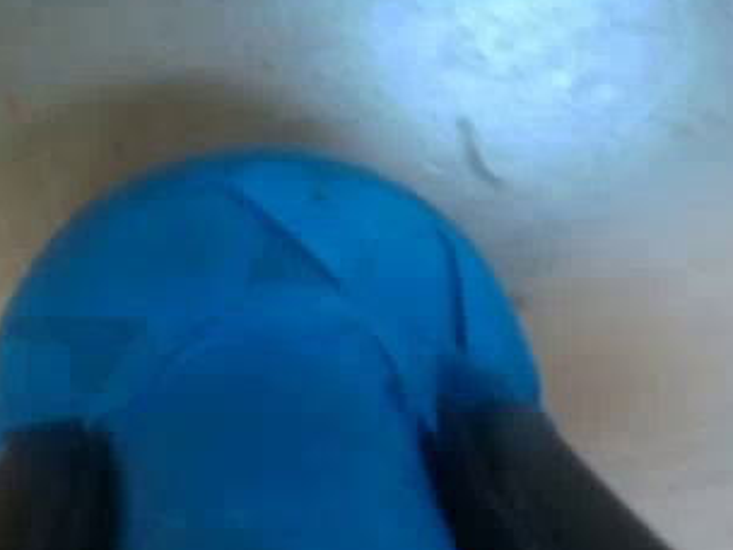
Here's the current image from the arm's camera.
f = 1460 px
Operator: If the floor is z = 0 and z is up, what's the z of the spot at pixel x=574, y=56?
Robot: ~0.0 centimetres
